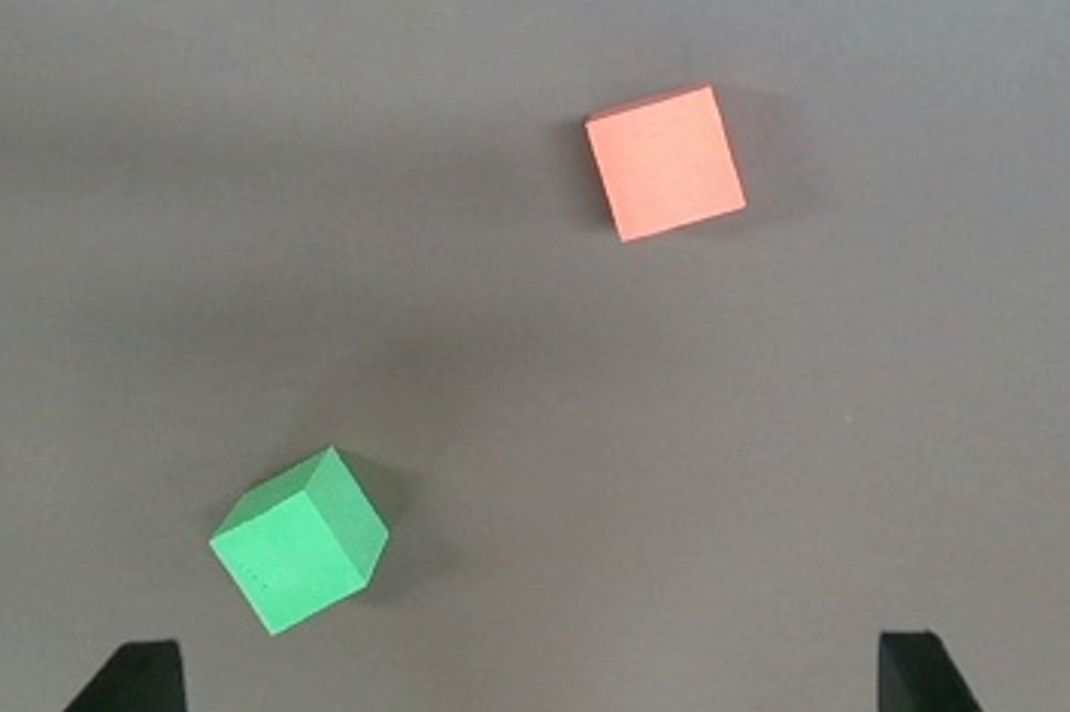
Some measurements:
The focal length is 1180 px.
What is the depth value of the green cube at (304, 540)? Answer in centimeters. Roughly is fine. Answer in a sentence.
From the lens, the green cube at (304, 540) is about 60 centimeters away.
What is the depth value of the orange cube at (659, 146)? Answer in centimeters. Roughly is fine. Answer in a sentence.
From the lens, the orange cube at (659, 146) is about 56 centimeters away.
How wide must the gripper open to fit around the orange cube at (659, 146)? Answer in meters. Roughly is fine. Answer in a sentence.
For the orange cube at (659, 146), the width is 0.06 meters.
